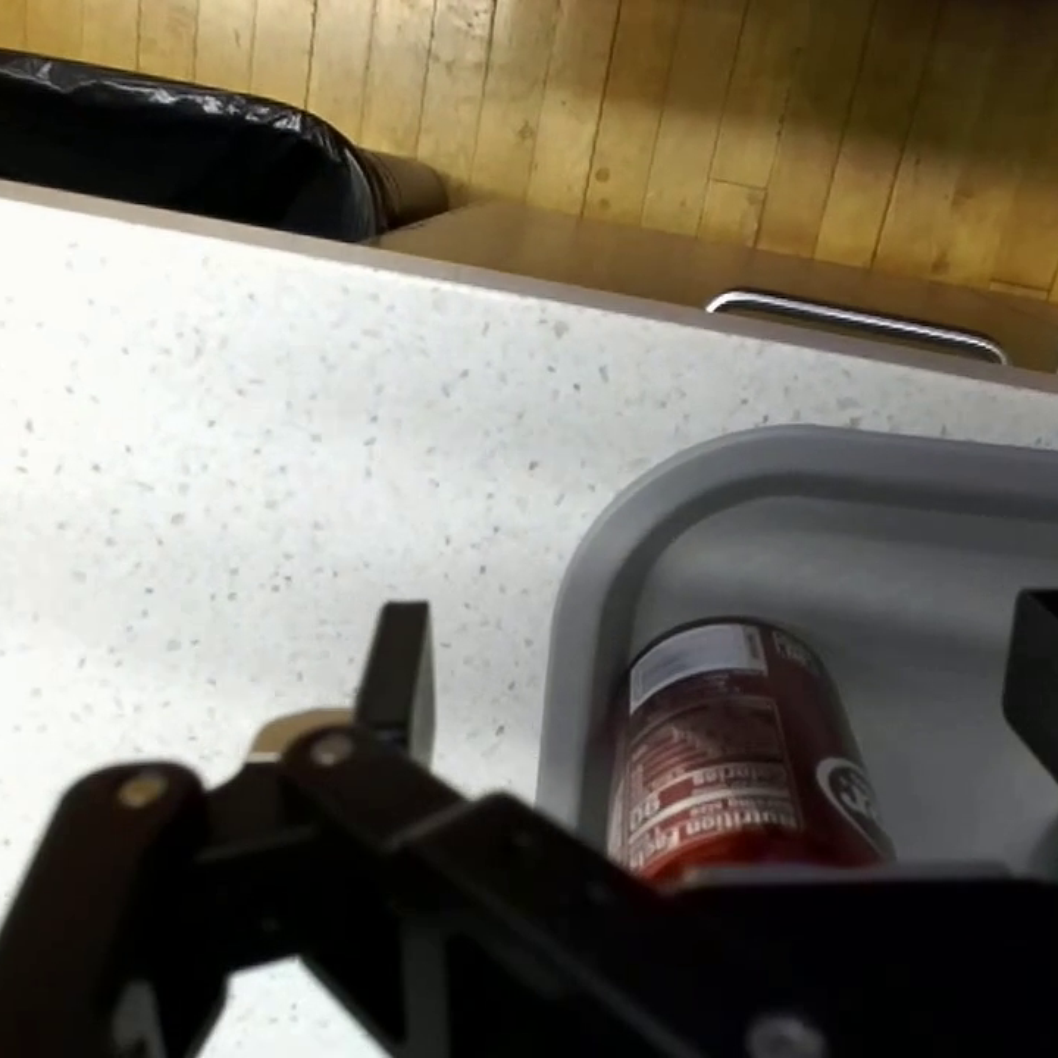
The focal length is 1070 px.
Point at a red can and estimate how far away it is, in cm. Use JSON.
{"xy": [741, 783], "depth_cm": 19.9}
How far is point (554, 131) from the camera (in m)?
1.05
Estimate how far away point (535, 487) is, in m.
0.27
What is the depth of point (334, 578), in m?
0.28
